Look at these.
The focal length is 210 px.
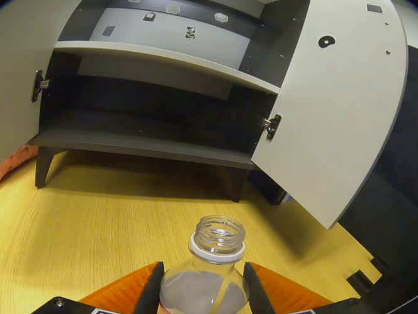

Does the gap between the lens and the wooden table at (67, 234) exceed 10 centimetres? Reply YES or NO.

YES

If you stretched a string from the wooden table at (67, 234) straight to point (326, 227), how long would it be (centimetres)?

roughly 38.8 centimetres

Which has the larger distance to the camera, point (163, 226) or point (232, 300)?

point (163, 226)

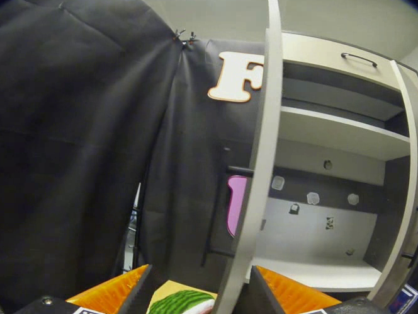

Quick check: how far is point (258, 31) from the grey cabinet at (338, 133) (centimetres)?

roughly 79.2 centimetres

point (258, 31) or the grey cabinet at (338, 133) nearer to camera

the grey cabinet at (338, 133)

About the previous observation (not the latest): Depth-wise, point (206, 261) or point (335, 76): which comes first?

point (206, 261)

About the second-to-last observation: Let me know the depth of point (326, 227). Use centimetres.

roughly 23.9 centimetres

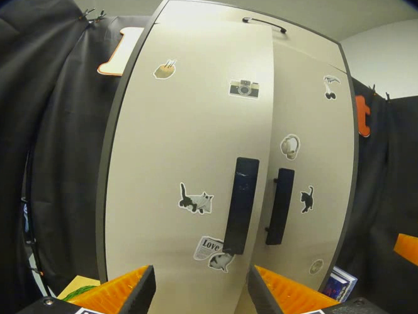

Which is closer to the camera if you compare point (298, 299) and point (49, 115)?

point (298, 299)

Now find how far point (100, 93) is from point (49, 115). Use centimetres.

roughly 21.8 centimetres

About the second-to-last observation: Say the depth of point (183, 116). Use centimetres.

roughly 84.8 centimetres

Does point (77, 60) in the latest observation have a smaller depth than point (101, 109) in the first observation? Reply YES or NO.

NO

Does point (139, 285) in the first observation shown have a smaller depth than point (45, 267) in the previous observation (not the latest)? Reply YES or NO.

YES

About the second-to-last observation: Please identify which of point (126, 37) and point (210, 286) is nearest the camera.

point (126, 37)

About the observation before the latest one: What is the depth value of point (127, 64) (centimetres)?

roughly 57.3 centimetres

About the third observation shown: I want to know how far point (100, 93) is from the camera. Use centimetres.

roughly 66.1 centimetres

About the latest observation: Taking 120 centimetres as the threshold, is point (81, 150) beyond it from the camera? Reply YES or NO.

NO

